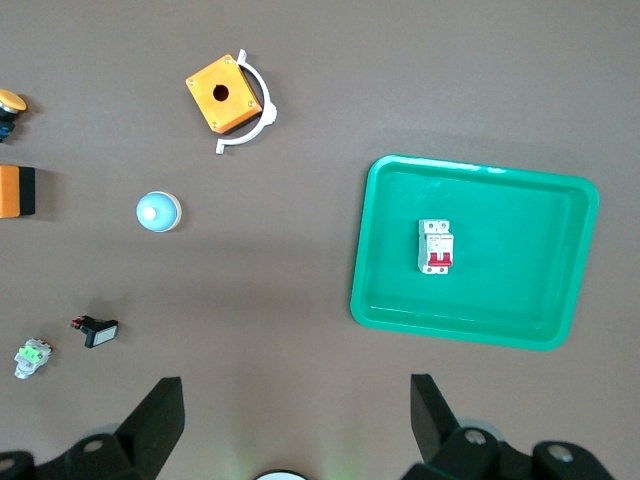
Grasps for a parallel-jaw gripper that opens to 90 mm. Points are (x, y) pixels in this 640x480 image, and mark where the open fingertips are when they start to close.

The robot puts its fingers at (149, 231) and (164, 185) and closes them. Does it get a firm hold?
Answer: Yes

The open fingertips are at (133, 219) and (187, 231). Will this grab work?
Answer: Yes

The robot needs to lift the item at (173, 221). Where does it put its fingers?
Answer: [[156, 185], [168, 237]]

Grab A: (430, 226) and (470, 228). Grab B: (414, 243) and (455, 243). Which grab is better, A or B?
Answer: B

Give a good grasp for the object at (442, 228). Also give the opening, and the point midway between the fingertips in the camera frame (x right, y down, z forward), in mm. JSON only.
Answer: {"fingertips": [[415, 246], [454, 246]], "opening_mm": 56, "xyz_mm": [162, 7, 559]}

